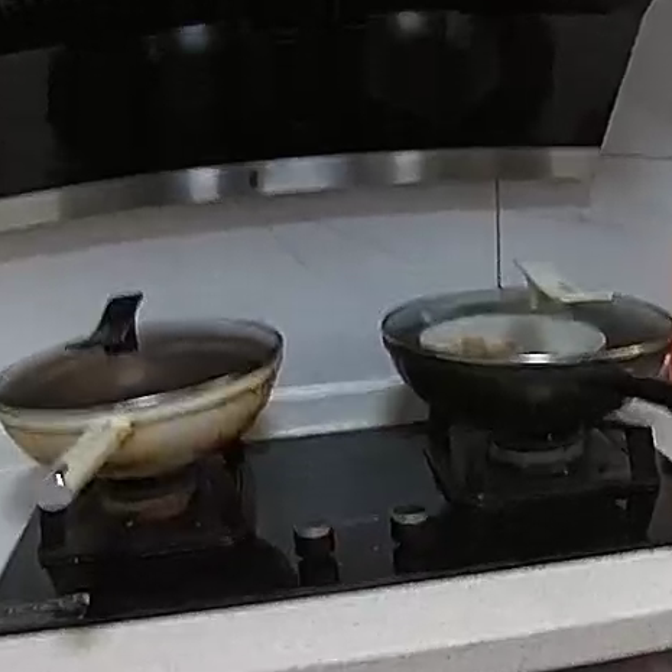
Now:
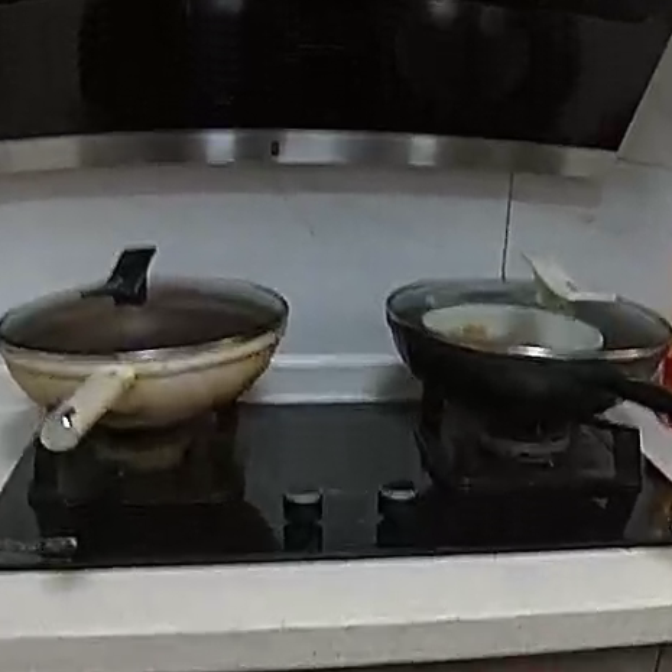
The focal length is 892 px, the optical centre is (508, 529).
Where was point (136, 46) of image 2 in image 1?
[103, 94]
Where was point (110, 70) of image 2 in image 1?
[81, 120]
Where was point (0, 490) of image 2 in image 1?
[11, 553]
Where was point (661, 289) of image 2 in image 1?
[660, 282]
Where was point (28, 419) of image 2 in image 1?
[34, 479]
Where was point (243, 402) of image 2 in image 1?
[247, 440]
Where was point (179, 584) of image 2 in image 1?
[197, 631]
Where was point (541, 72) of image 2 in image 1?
[514, 76]
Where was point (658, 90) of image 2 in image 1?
[635, 81]
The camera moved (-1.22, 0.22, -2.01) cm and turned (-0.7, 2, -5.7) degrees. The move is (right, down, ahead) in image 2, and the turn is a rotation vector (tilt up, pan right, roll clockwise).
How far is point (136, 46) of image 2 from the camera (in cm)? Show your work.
Same point in image 1: (103, 94)
Lens distortion: too large to triangulate
Estimated depth ~ 84.1 cm
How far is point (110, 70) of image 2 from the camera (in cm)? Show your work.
Same point in image 1: (81, 120)
Lens distortion: too large to triangulate
Estimated depth ~ 85.7 cm
